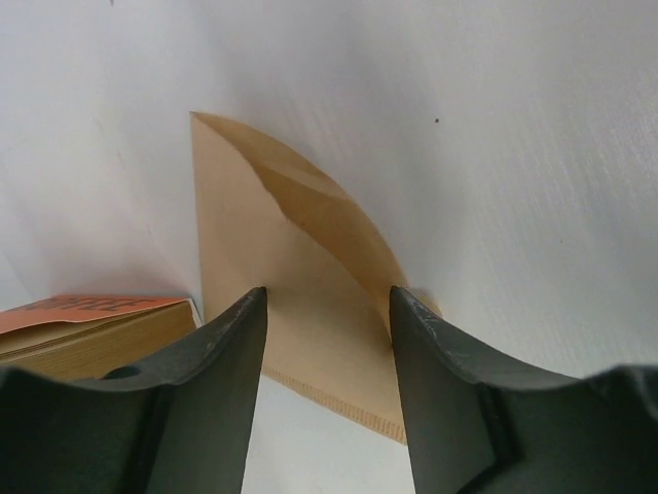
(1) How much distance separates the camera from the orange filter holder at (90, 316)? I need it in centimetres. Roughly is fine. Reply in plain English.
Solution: Looks like 17 centimeters.
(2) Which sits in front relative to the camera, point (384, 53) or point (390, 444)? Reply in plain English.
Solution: Point (384, 53), by the look of it.
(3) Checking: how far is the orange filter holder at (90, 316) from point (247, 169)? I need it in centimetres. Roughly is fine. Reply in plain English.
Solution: Somewhere around 10 centimeters.
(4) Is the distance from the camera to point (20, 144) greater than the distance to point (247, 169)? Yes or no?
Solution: Yes.
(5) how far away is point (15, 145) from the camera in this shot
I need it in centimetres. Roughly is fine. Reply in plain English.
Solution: I'd say 22 centimeters.
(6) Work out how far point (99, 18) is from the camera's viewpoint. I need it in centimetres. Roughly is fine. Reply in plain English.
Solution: Estimated at 17 centimeters.
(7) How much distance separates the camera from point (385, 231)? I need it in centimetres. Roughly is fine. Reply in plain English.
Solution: I'd estimate 15 centimeters.
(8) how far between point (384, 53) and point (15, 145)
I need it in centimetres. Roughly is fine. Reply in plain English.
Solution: About 21 centimeters, straight-line.
